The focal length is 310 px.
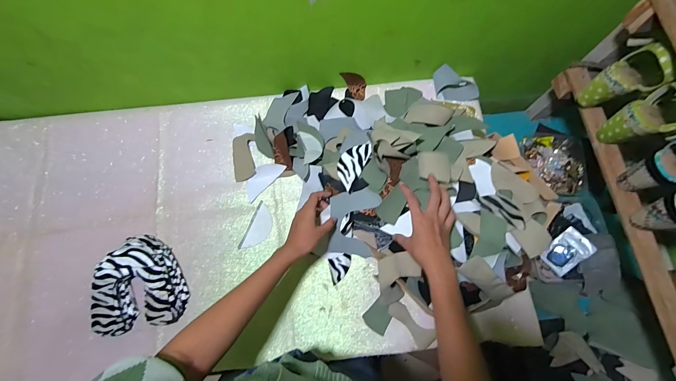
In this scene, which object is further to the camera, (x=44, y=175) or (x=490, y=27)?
(x=44, y=175)

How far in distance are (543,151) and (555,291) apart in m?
0.353

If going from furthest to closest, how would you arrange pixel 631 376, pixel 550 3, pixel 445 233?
pixel 631 376, pixel 550 3, pixel 445 233

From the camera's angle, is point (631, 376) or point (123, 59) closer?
point (123, 59)

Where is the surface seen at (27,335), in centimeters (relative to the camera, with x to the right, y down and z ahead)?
(-63.7, 29.7, 63.6)

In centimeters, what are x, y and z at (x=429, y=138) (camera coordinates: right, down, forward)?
(18.4, -10.6, 62.8)

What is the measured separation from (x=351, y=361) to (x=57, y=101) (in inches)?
33.56

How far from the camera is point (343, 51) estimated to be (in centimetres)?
67.0

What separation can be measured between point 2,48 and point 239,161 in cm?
46.6

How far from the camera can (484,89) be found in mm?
843

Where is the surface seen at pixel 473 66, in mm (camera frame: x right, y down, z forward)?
(335, -308, 767)

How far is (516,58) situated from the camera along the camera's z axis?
74.6cm

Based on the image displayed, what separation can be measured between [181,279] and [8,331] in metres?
0.366

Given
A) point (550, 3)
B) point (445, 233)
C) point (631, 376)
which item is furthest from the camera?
point (631, 376)

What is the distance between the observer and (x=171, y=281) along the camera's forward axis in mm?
626

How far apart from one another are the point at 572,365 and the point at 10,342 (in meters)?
1.216

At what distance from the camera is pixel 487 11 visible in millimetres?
604

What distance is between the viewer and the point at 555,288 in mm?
781

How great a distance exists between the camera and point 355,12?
572 mm

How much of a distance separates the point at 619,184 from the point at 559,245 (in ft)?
0.661

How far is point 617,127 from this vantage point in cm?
57.0

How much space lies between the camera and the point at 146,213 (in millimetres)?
690

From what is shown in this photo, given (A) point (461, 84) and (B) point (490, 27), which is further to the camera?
(A) point (461, 84)
